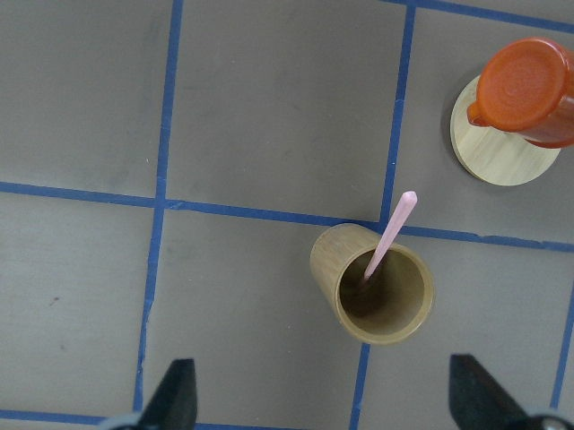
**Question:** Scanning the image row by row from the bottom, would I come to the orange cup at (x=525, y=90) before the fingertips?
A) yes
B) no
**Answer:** B

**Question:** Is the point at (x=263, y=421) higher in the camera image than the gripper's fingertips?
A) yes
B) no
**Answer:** B

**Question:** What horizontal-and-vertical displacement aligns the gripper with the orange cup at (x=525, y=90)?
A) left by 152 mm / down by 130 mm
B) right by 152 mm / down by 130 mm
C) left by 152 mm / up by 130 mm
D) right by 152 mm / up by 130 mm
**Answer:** D

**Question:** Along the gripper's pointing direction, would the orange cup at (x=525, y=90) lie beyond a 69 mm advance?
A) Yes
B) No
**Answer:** A

